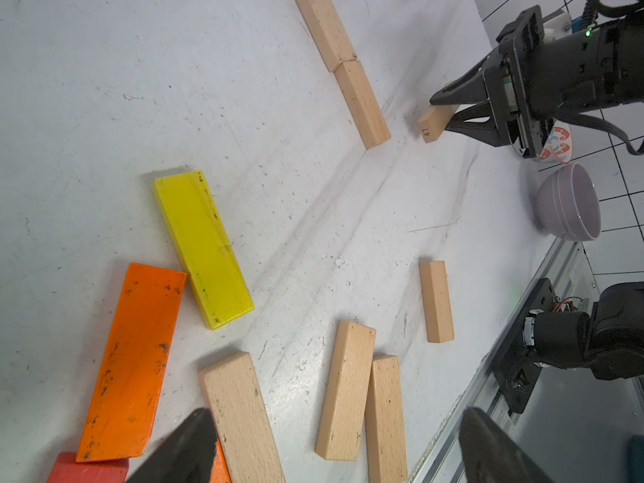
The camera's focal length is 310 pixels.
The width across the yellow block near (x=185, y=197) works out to 0.029 metres.
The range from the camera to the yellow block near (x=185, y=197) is 0.184 metres.
